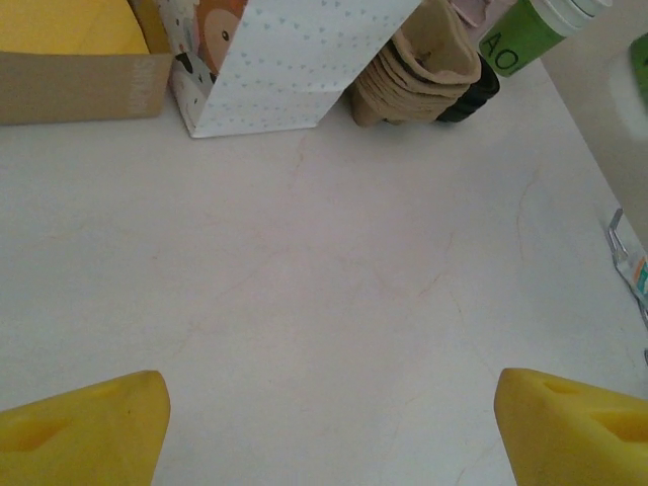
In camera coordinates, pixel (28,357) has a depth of 19 centimeters.
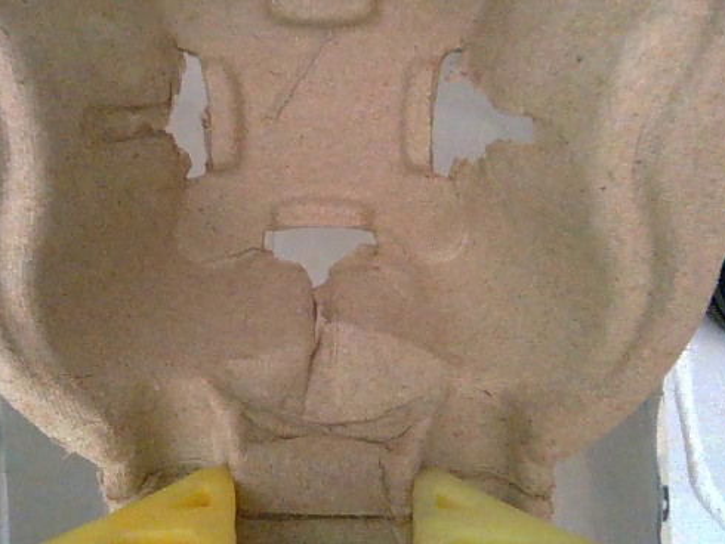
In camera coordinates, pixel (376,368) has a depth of 10 centimeters.
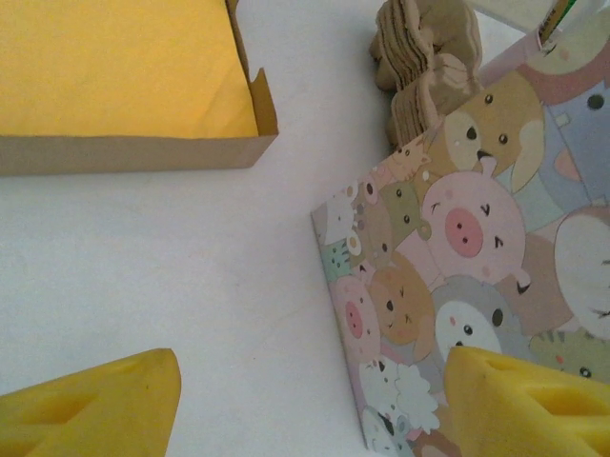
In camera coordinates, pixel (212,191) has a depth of 30 centimeters.
